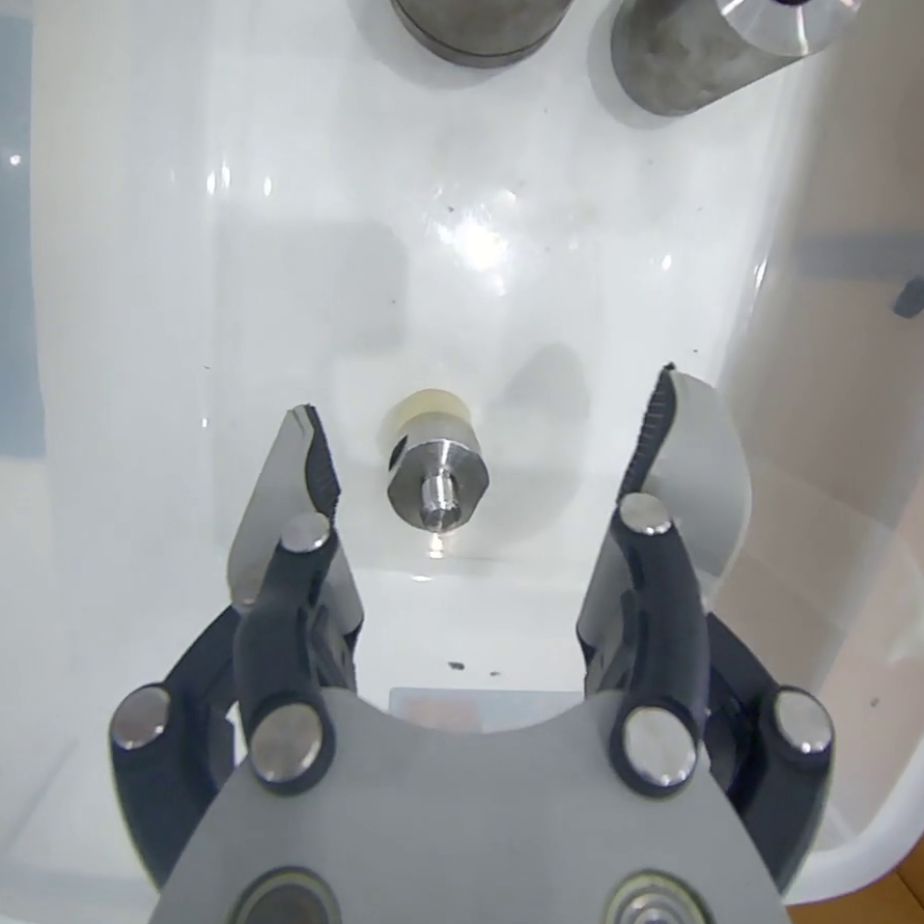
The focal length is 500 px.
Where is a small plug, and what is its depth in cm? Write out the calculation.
Position in the image: (432, 480)
Opposite edges: (388, 478), (480, 448)
Apparent size = sqrt((480 - 388)^2 + (478 - 448)^2) = 97 px
Real size ≈ 2.3 cm
Distance from the camera = focal length * real size / apparent size = 500 * 2.3 / 97 = 11.9 cm
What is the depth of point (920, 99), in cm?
11.6
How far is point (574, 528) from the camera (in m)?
0.18
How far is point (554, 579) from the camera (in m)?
0.19
